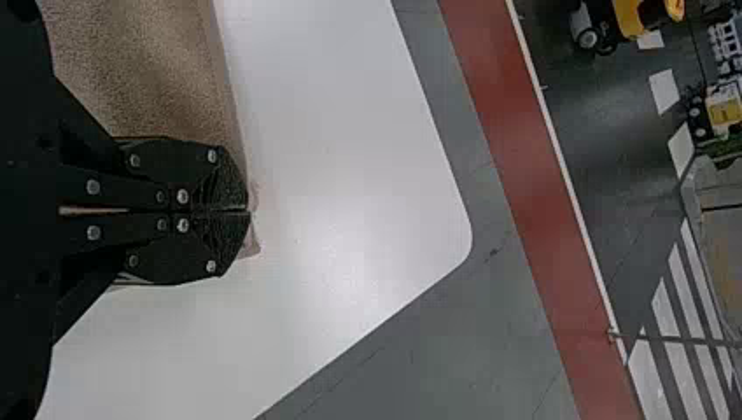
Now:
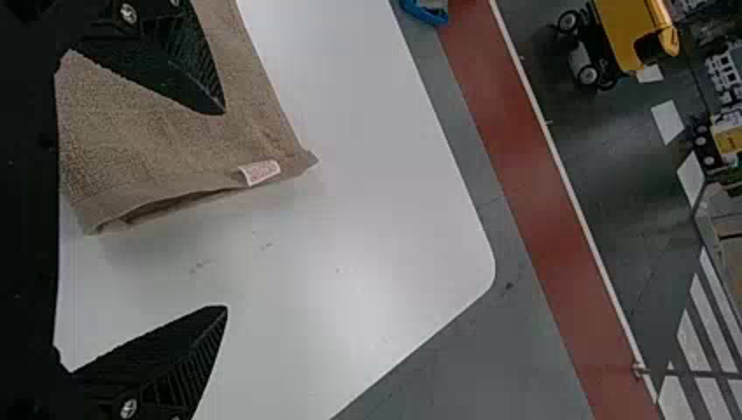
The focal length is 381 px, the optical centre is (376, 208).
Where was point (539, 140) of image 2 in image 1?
[533, 106]
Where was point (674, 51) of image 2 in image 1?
[678, 16]
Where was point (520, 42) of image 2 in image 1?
[521, 1]
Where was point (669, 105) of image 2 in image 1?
[667, 74]
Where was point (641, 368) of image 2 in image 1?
[615, 333]
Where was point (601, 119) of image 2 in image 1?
[597, 86]
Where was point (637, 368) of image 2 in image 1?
[611, 333]
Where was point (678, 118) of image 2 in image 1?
[674, 87]
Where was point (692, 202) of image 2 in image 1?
[679, 173]
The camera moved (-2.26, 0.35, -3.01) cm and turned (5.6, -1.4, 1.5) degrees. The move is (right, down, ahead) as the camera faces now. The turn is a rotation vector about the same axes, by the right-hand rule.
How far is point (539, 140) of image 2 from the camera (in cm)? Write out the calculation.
In image 1: (533, 106)
Lens distortion: small
Without the rotation = (533, 106) rotated by (-5.6, 1.4, -1.5) degrees = (538, 140)
Shift in x = 538 - 539 = -1 px, too small to triangulate
Depth ~ 260.4 cm
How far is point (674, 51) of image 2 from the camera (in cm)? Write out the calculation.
In image 1: (678, 16)
Lens distortion: small
Without the rotation = (678, 16) rotated by (-5.6, 1.4, -1.5) degrees = (675, 50)
Shift in x = 675 - 674 = 1 px, too small to triangulate
Depth ~ 310.5 cm
